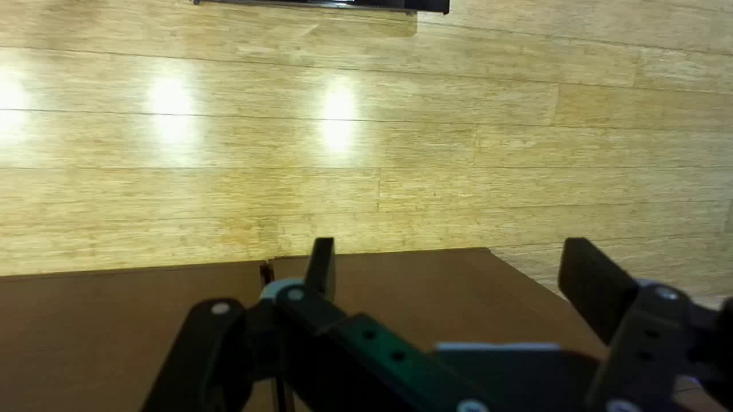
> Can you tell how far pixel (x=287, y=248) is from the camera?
About 126.3 centimeters
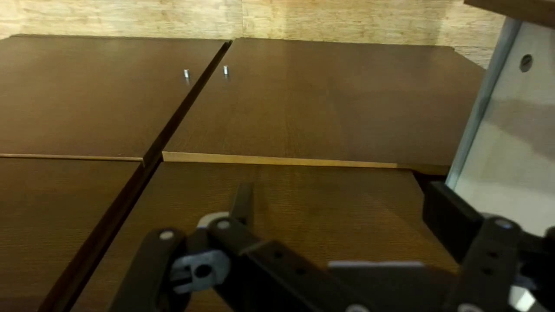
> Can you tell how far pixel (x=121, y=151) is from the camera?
About 46.2 centimeters
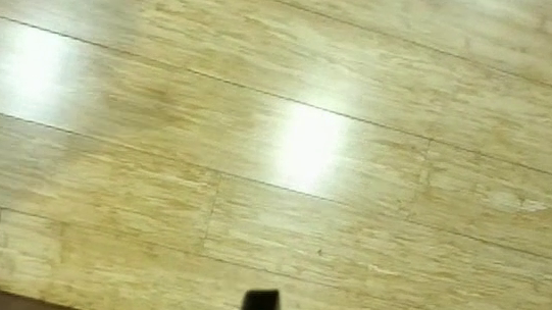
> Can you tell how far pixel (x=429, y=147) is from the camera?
About 123.3 centimeters
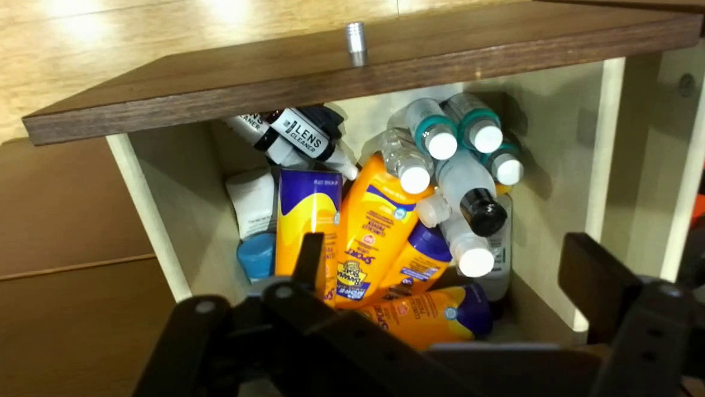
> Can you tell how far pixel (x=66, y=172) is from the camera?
About 87.2 centimeters
